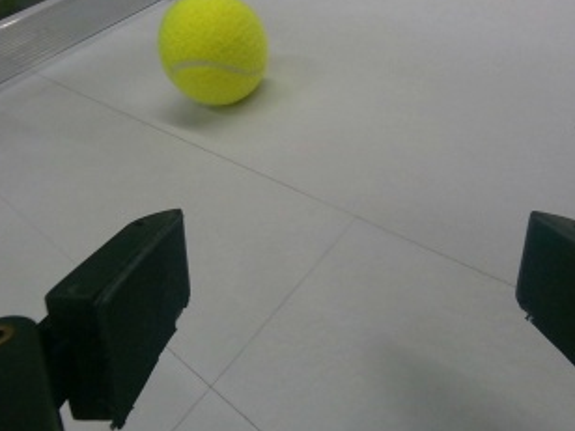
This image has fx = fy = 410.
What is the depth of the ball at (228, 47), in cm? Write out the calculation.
Actual size ≈ 6.4 cm
Edge pixels: (159, 47), (267, 47)
Apparent size = 267 − 159 = 108 px
Distance = focal length × actual size / apparent size = 410 × 6.4 / 108 = 24.3 cm
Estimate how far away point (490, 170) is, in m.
0.20
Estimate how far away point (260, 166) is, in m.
0.22
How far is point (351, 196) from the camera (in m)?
0.20
